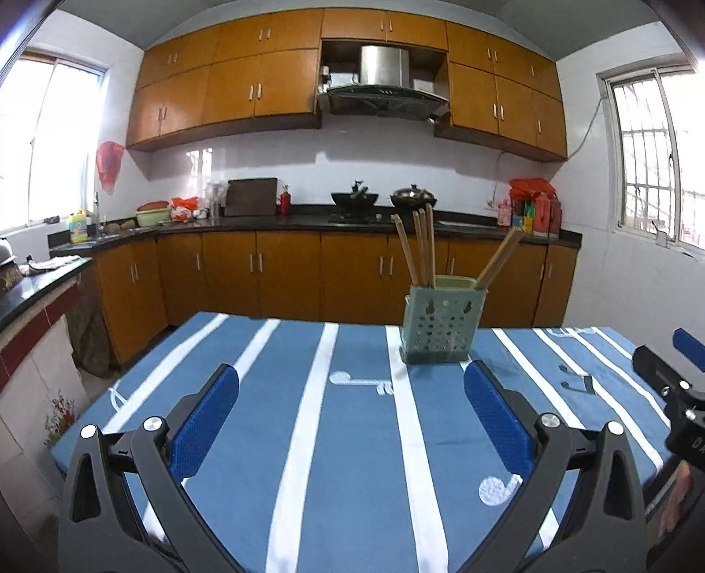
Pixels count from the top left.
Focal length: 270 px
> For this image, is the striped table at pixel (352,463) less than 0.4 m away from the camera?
Yes.
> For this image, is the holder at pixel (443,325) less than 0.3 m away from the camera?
No.
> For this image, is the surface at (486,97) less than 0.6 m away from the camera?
No.
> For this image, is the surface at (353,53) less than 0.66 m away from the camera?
No.
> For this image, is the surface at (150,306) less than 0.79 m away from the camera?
No.
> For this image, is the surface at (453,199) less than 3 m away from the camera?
Yes.
